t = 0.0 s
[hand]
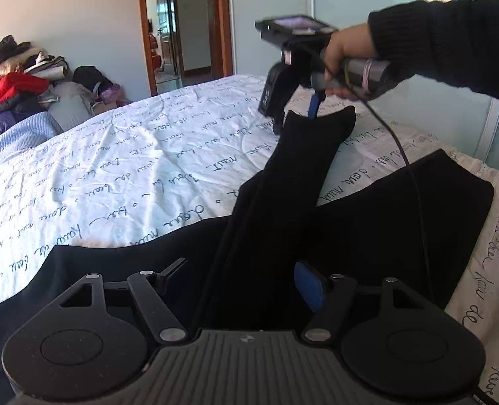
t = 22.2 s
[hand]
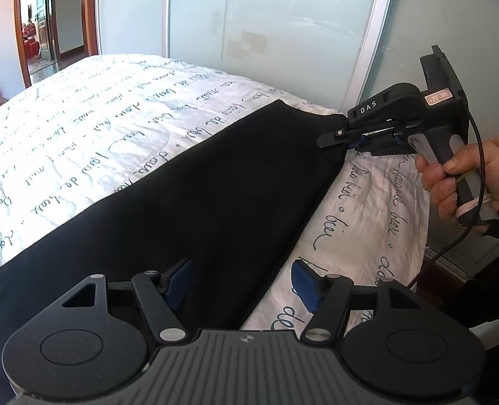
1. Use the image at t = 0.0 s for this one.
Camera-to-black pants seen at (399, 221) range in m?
It's 0.231 m away.
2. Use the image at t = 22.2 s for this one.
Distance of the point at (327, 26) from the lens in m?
0.494 m.
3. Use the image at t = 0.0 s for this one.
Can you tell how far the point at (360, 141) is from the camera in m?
0.387 m or so.
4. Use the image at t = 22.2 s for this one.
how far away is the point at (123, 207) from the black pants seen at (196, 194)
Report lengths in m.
Around 0.072 m.
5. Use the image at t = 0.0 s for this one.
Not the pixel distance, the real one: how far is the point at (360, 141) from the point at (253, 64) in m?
That's roughly 1.124 m.
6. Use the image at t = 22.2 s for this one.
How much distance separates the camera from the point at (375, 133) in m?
It's roughly 0.237 m from the lens.
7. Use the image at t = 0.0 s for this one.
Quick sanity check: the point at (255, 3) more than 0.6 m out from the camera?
yes
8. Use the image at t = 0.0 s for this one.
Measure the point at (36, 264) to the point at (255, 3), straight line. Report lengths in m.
They're about 1.416 m apart.
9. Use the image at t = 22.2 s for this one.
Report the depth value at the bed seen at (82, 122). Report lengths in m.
Maybe 0.319 m.
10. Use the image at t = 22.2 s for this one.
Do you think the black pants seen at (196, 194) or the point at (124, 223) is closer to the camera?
The point at (124, 223) is closer to the camera.
